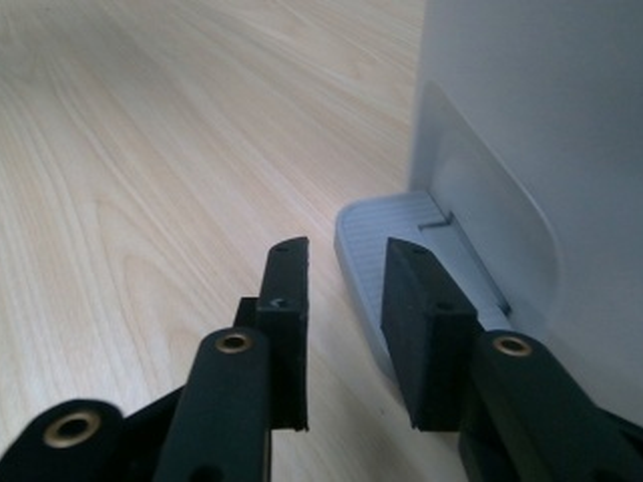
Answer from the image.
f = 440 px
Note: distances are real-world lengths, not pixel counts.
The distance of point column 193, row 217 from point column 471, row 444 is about 152mm.
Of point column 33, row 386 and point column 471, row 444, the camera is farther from point column 33, row 386.
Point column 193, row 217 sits 192mm from the camera.
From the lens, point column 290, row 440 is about 131mm away.
